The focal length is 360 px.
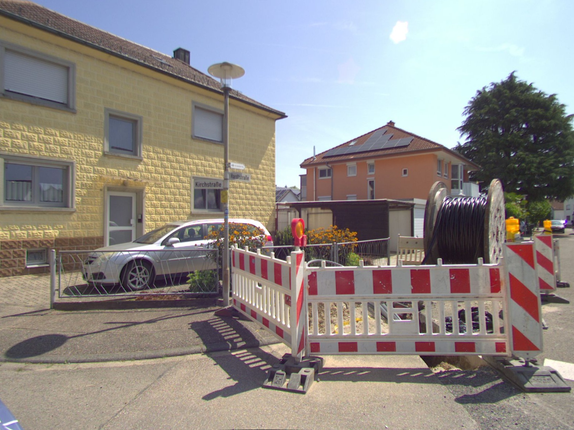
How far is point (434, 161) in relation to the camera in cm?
2865

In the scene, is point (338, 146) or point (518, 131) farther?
point (518, 131)

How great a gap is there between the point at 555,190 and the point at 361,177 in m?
23.0

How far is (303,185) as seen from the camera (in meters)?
39.5

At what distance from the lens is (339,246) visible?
326 inches

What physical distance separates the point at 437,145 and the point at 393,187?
4602 millimetres

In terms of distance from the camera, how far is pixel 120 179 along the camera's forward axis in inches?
417

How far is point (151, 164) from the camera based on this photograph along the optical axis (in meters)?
12.3

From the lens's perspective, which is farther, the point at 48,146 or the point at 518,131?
the point at 518,131

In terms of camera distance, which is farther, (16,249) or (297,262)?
(16,249)

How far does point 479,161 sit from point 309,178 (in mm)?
21719

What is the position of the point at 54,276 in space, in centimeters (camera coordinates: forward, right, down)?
(919, -620, 161)

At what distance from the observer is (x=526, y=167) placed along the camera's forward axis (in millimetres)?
39352

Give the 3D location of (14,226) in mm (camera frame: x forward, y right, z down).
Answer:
(9072, -7221, 295)

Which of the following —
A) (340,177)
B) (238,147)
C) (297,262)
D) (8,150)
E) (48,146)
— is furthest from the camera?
(340,177)

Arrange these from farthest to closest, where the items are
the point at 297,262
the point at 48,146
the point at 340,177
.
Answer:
1. the point at 340,177
2. the point at 48,146
3. the point at 297,262

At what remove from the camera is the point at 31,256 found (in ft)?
31.3

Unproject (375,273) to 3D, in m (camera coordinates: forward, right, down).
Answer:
(9.72, 2.36, 1.51)

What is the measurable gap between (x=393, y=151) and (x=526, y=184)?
63.8 ft

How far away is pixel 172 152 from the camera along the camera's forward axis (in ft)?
42.6

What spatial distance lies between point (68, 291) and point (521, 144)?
152 ft

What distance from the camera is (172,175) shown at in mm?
12971

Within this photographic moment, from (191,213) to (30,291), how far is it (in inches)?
265
